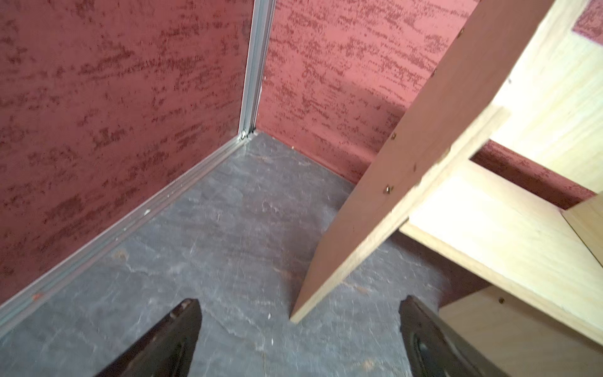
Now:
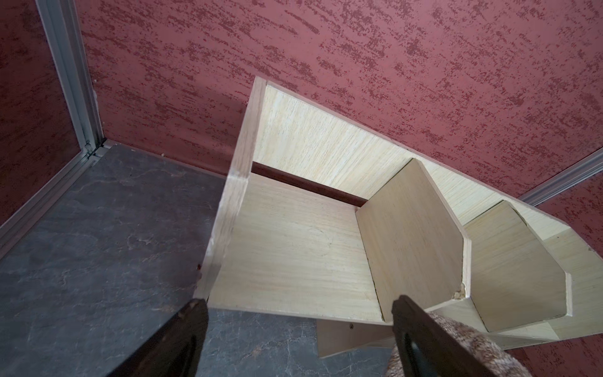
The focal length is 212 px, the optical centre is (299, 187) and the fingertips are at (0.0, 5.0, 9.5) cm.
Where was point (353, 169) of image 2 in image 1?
[589, 135]
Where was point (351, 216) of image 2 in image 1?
[557, 216]
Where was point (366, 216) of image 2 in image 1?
[592, 213]
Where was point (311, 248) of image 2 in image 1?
[515, 225]
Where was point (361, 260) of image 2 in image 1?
[593, 268]
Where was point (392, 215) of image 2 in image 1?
out of view
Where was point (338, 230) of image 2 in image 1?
[545, 222]
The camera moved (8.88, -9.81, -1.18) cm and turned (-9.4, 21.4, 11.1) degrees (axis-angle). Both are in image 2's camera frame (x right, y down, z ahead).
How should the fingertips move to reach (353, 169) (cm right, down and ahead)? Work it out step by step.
In image 1: (589, 135)
Lens distortion: small
Corrected for the turn = (589, 135) rotated by (9.4, -21.4, -11.1) degrees = (431, 83)
Shift in y = 83 - 169 = -86 px
Pixels from centre = 83 - 187 = -104 px
Depth = (focal length × move down - pixels from centre × move ahead) / shift = (212 × (-9.81) - (-104) × (-1.18)) / (-86) = (-2079.72 - 122.72) / (-86) = -2202.44 / (-86) = 25.6 cm
Right of the camera ≈ 6.6 cm
Down from the camera ≈ -2.0 cm
From the fingertips = (right, down, depth) - fingertips = (6.6, -2.0, 25.6) - (0.0, 5.0, 9.5) = (6.6, -7.0, 16.1) cm
Would the fingertips close on that exact spot? no
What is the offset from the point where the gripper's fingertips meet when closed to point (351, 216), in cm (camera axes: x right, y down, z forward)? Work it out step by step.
In image 1: (557, 216)
Lens distortion: small
Corrected for the turn = (557, 216) rotated by (9.4, -21.4, -11.1) degrees = (416, 147)
Shift in y = 147 - 216 = -69 px
Pixels from centre = 147 - 187 = -40 px
Depth = (focal length × move down - pixels from centre × move ahead) / shift = (212 × (-9.81) - (-40) × (-1.18)) / (-69) = (-2079.72 - 47.2) / (-69) = -2126.92 / (-69) = 30.8 cm
Right of the camera ≈ 7.7 cm
Down from the camera ≈ 3.9 cm
From the fingertips = (right, down, depth) - fingertips = (7.7, 3.9, 30.8) - (0.0, 5.0, 9.5) = (7.7, -1.1, 21.3) cm
Would the fingertips close on that exact spot? no
